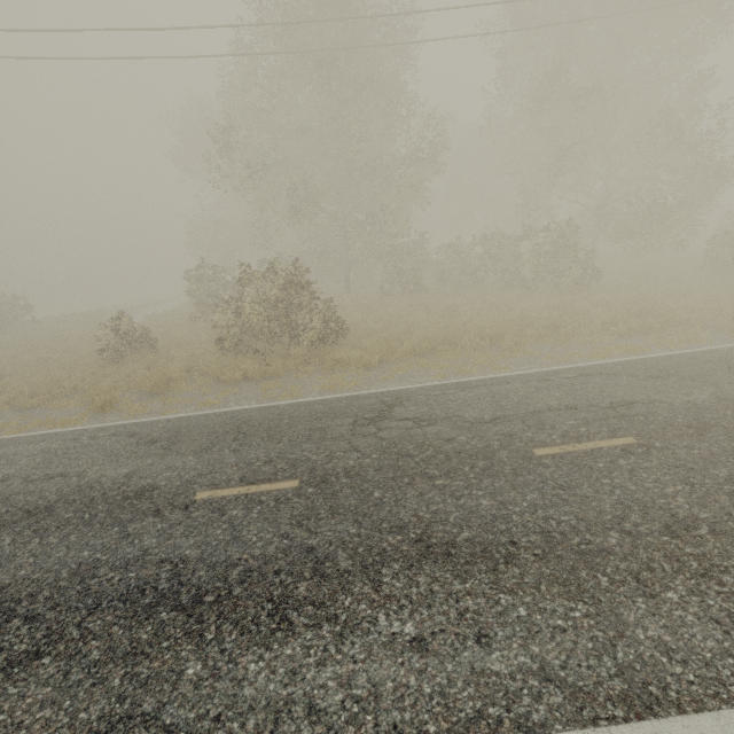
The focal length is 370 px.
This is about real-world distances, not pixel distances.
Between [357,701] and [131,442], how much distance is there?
7.49m

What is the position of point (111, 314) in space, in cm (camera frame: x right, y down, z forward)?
(-1948, -398, 2802)

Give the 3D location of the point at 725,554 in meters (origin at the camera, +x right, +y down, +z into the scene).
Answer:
(4.16, 2.18, 4.26)

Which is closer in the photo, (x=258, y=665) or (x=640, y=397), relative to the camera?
(x=258, y=665)

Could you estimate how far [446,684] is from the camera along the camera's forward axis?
3.42m

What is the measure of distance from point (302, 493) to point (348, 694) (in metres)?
2.90

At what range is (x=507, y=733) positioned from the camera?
10.1ft

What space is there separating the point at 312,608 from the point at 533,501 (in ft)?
10.9

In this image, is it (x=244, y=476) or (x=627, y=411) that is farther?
(x=627, y=411)

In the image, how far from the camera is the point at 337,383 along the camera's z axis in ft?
35.7

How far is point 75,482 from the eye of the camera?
7.09 metres

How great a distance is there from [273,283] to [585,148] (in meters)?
18.5

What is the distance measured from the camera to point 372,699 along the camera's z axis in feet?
11.1

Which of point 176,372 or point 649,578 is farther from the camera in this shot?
point 176,372

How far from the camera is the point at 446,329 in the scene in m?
14.0

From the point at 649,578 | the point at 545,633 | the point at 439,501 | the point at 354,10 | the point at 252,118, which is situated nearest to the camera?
the point at 545,633

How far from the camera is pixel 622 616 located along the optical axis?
3779 millimetres

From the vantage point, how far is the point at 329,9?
15.2 metres

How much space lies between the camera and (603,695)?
10.6 feet

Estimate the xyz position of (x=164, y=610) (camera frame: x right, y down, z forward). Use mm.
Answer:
(-2420, 2913, 4387)

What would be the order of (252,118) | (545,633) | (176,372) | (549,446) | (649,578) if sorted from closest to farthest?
1. (545,633)
2. (649,578)
3. (549,446)
4. (176,372)
5. (252,118)

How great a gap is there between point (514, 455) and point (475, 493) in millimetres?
1212
